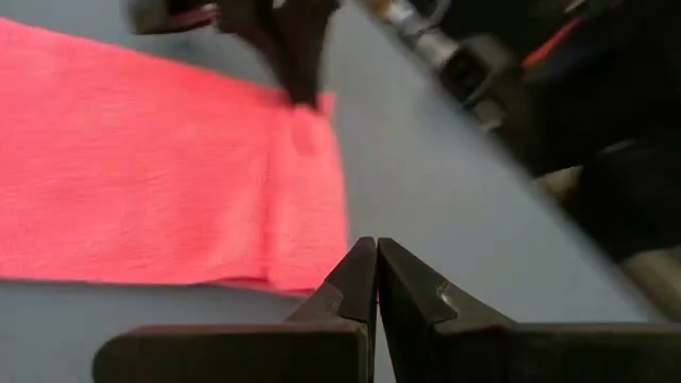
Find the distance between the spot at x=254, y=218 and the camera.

19.7cm from the camera.

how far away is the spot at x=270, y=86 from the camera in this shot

Its depth is about 25.9cm.

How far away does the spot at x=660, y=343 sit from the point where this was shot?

It's roughly 3.5cm from the lens.

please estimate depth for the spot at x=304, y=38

The spot at x=304, y=38 sits about 22.3cm away.

